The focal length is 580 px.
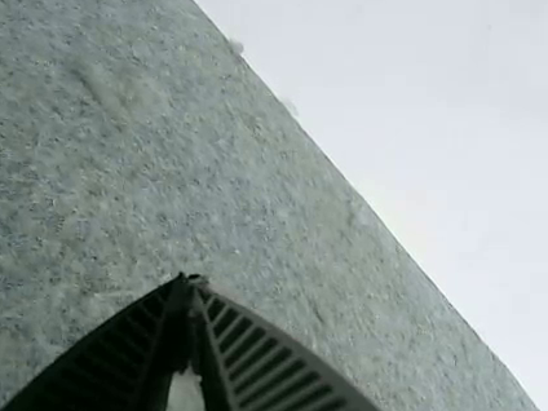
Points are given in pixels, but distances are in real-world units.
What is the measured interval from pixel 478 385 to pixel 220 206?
29.2 centimetres

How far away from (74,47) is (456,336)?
376mm

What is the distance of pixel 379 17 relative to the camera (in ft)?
1.340

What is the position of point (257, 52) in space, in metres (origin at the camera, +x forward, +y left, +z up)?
(0.430, 0.012, 0.112)

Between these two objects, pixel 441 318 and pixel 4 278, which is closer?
pixel 4 278

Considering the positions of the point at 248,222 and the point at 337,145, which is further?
the point at 337,145

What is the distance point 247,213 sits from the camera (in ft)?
1.087

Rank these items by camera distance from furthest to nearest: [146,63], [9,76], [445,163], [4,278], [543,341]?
[543,341] > [445,163] > [146,63] > [9,76] > [4,278]

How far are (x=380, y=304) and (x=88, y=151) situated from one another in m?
0.241

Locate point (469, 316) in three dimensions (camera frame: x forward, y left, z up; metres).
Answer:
(0.522, -0.168, -0.096)

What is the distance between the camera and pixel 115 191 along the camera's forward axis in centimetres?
25.4

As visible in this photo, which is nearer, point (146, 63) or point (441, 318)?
point (146, 63)

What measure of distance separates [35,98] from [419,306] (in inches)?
13.03

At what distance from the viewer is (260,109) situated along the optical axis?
0.406 metres

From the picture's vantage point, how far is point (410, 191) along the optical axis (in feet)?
1.542

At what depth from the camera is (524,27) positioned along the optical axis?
0.400 meters

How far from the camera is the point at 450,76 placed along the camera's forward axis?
42.2 centimetres

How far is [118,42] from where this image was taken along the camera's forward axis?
311 mm

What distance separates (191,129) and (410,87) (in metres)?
0.181

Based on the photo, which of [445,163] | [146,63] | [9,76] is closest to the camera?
[9,76]

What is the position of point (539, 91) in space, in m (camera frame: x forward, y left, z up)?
(0.419, -0.180, 0.078)

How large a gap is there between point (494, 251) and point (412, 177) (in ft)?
0.306

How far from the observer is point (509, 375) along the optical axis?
0.547m
